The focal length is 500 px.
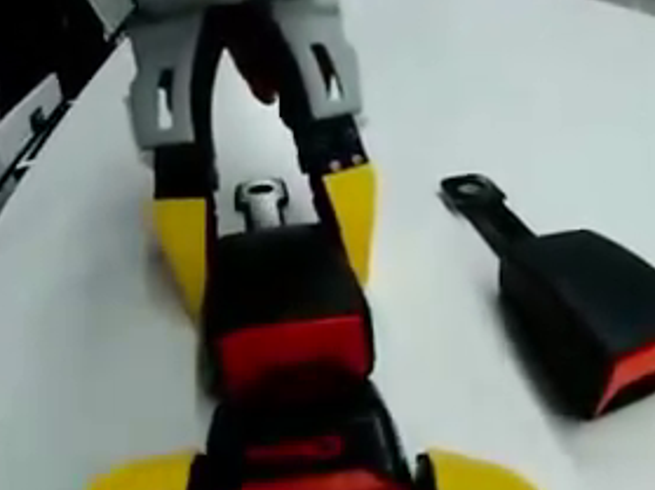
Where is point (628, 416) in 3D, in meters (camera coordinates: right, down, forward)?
(0.099, 0.055, 0.134)

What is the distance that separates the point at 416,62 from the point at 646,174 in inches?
11.40

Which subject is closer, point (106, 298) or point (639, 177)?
point (106, 298)

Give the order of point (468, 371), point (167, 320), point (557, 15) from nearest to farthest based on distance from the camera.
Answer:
point (468, 371)
point (167, 320)
point (557, 15)

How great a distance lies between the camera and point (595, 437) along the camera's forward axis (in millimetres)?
130

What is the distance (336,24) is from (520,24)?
0.622 meters

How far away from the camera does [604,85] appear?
41.6cm

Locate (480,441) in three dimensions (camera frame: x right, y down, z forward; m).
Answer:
(0.046, 0.059, 0.136)

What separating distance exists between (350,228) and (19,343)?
0.148m

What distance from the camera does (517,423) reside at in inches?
5.48

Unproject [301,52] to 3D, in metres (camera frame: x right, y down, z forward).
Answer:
(-0.010, -0.078, 0.191)

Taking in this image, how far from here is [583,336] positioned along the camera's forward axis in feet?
0.425

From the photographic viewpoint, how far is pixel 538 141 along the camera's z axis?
308mm

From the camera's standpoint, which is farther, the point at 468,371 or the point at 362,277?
the point at 362,277

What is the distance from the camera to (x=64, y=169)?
32.7 cm

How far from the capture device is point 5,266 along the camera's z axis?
228 mm

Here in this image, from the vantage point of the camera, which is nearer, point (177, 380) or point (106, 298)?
point (177, 380)

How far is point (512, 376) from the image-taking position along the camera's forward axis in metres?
0.155

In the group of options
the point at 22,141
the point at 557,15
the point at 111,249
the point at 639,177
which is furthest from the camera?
the point at 557,15

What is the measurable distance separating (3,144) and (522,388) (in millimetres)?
730

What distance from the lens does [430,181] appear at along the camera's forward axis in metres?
0.270

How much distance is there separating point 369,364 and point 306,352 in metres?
0.023

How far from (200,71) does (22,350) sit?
0.458 ft
